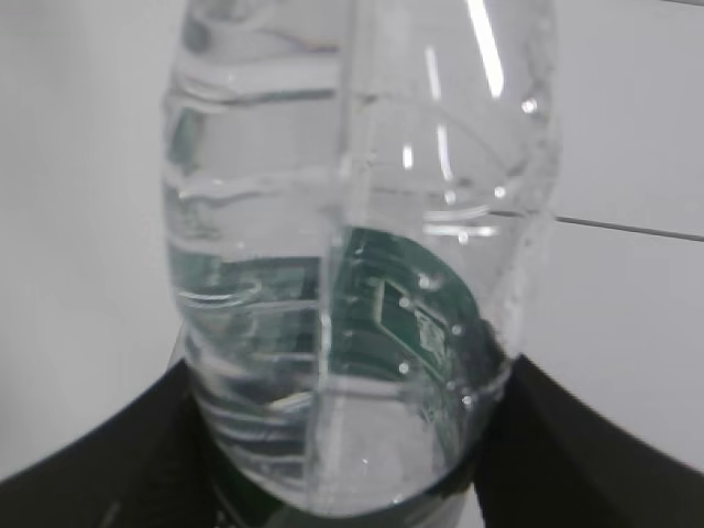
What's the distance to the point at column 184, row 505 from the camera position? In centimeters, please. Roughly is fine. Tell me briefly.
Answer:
8 cm, roughly.
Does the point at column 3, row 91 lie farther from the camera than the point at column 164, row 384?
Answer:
Yep.
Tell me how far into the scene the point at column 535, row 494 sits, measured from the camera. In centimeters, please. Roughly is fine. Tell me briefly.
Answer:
Around 8 cm.
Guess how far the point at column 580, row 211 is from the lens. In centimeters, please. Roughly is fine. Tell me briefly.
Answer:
The camera is 44 cm from the point at column 580, row 211.
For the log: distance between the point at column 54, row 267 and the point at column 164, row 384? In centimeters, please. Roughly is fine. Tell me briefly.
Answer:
That's roughly 20 cm.
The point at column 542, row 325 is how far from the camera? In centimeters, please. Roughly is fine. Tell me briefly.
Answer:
That's 43 cm.
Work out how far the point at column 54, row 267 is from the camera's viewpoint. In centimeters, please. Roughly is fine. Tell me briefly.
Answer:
26 cm from the camera.
